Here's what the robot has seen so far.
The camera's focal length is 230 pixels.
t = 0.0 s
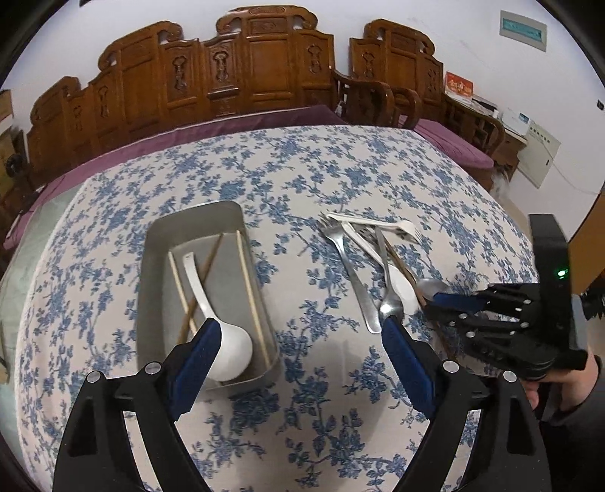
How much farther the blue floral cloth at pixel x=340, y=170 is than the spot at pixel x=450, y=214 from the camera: 62 millimeters.
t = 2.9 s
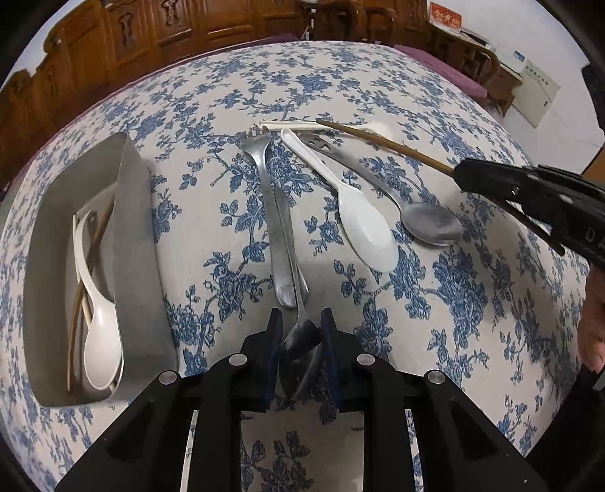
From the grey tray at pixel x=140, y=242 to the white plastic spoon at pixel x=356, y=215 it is 143 millimeters.
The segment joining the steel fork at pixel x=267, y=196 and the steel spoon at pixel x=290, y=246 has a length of 46 millimeters.
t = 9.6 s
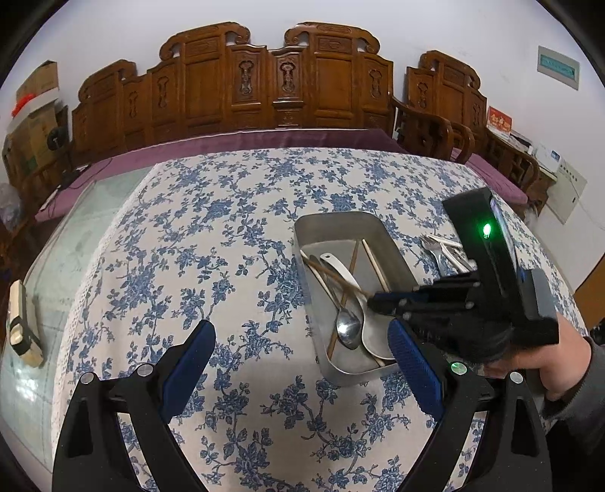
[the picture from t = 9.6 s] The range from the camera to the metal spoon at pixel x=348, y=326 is 251 millimeters.
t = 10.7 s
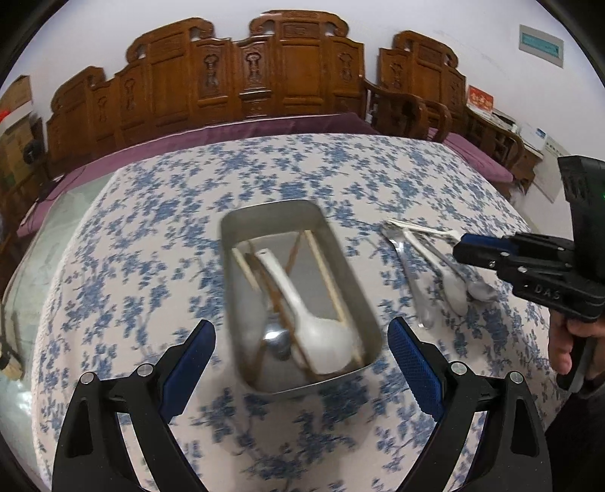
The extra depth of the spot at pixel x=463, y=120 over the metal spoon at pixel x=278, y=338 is 904 millimeters.
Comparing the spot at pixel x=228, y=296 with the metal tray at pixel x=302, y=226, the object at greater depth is the metal tray at pixel x=302, y=226.
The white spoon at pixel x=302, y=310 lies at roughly 228 millimeters from the camera.
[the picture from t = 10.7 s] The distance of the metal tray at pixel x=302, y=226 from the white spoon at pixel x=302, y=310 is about 125 millimeters.
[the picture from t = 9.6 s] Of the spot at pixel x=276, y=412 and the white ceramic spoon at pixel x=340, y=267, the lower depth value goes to the spot at pixel x=276, y=412.
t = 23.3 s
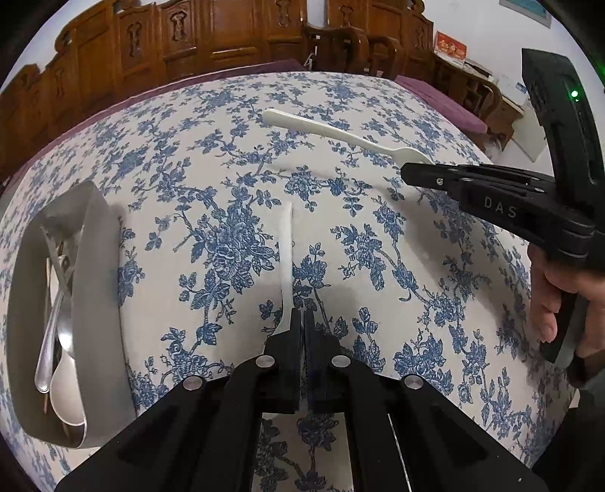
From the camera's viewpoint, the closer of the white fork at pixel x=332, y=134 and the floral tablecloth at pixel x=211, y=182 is the white fork.
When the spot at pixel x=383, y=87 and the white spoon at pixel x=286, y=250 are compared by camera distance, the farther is the spot at pixel x=383, y=87.
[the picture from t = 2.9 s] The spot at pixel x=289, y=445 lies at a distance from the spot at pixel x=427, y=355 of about 100 millimeters.
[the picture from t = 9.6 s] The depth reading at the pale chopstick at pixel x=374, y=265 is 315 millimeters.
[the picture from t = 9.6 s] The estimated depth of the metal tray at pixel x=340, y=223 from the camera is 325 millimeters.
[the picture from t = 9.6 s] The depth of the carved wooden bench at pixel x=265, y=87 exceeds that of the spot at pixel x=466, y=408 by 922 millimeters.
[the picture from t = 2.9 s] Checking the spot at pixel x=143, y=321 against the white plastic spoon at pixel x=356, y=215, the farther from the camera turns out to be the white plastic spoon at pixel x=356, y=215.
